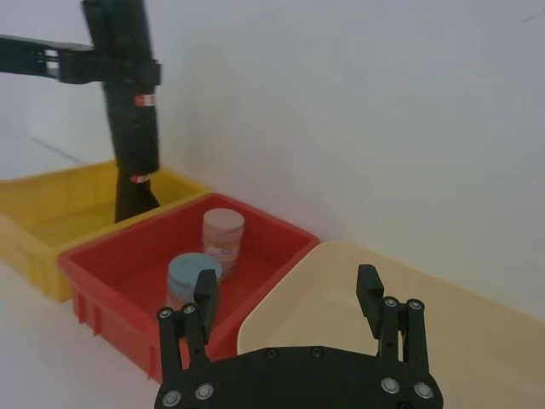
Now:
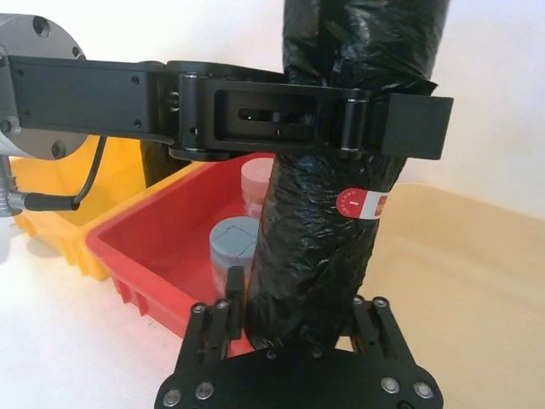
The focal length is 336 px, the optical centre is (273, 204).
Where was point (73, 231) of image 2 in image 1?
[46, 250]
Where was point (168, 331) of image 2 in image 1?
[117, 352]
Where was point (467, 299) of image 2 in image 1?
hidden
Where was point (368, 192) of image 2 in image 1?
moved
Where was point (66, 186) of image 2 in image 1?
[39, 213]
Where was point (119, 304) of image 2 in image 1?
[75, 324]
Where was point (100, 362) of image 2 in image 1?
[48, 375]
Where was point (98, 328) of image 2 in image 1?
[51, 344]
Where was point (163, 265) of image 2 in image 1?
[121, 293]
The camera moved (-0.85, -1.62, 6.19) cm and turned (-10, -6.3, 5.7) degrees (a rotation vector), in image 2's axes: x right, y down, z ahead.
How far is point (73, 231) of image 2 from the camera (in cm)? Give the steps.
In image 1: (46, 250)
Lens distortion: small
Without the rotation = (46, 250) rotated by (10, 6.3, -5.7) degrees = (101, 209)
Disparity in x = 101 - 73 = 28 px
Pixels from centre = 101 - 273 = -172 px
Depth = (focal length * move right - pixels from centre * move ahead) / disparity = (336 * (-0.85) - (-172) * 6.19) / 28 = (-285.6 - (-1064.68)) / 28 = 779.08 / 28 = 27.8 cm
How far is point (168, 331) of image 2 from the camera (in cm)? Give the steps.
In image 1: (117, 352)
Lens distortion: small
Without the rotation = (117, 352) rotated by (10, 6.3, -5.7) degrees = (179, 293)
Disparity in y = 293 - 331 = -38 px
Pixels from centre = 293 - 204 = 89 px
Depth = (focal length * move down - pixels from centre * move ahead) / disparity = (336 * (-1.62) - 89 * 6.19) / (-38) = (-544.32 - 550.91) / (-38) = -1095.23 / (-38) = 28.8 cm
